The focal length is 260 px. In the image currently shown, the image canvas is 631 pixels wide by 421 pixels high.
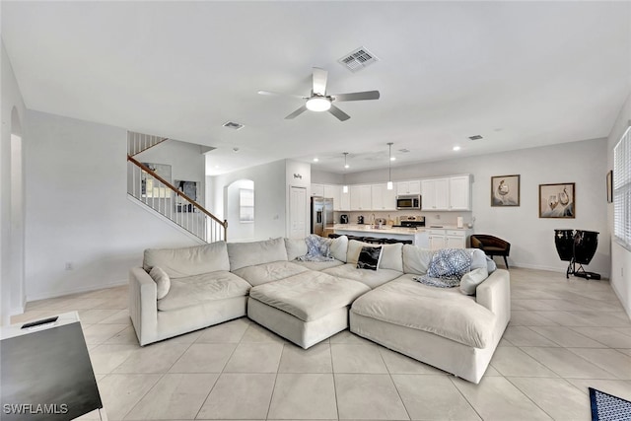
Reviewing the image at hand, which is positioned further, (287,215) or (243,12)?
(287,215)

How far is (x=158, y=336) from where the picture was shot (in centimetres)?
262

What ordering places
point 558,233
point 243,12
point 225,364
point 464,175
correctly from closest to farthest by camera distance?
point 243,12 < point 225,364 < point 558,233 < point 464,175

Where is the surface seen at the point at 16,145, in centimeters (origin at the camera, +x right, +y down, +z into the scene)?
(-397, -86, 345)

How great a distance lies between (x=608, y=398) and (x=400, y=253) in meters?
2.18

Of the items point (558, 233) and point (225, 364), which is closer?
point (225, 364)

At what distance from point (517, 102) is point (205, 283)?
15.0 feet

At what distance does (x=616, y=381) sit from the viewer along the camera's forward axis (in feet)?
6.71

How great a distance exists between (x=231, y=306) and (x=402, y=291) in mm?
1987

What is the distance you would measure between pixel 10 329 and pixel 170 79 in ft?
8.34

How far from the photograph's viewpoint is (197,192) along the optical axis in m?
7.00

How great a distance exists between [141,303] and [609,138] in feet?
25.5

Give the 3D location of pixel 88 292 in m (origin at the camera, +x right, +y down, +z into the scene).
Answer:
(-3.64, 1.31, 4.17)

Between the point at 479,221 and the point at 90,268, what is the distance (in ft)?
26.9

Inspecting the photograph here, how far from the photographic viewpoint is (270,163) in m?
7.61

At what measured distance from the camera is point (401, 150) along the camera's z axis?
6082mm

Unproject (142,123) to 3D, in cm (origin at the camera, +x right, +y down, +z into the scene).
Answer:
(-286, -144, 430)

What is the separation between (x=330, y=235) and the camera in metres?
7.28

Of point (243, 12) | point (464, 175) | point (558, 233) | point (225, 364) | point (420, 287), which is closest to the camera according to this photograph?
point (243, 12)

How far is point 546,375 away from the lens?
2.11m

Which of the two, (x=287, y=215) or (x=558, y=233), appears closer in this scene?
(x=558, y=233)

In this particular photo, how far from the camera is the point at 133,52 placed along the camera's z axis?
94.0 inches

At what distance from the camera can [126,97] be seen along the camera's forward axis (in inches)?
130
